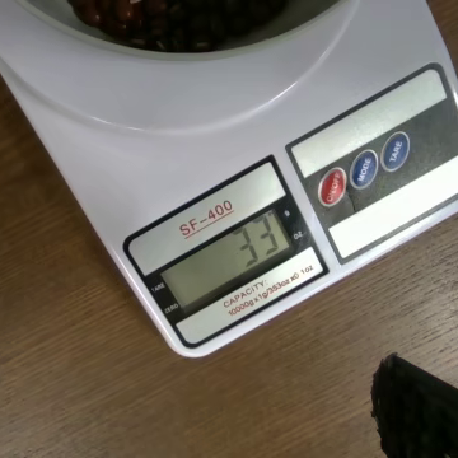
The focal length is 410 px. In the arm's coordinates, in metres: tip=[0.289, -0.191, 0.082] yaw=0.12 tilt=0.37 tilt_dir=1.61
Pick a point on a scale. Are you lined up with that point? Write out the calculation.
Scale: pixel (265, 158)
Where the gripper would land: (179, 297)
Error right in the picture ≈ 0.033 m
Error up in the picture ≈ 0.056 m
Picture right, in the arm's axes = (cos(yaw), sin(yaw)) = (cos(0.12), sin(0.12)) = (0.993, 0.120)
Picture up, in the arm's axes = (-sin(yaw), cos(yaw)) = (-0.120, 0.993)
Move = error right * picture right + error up * picture up = 0.033 * (0.993, 0.120) + 0.056 * (-0.120, 0.993) = (0.026, 0.060) m
Target = tip + move = (0.289, -0.191) + (0.026, 0.060) = (0.315, -0.131) m
Distance to move = sqrt(0.026^2 + 0.060^2) = 0.065 m
Lined up (within 0.02 m)? 0.065 >= 0.02, so no
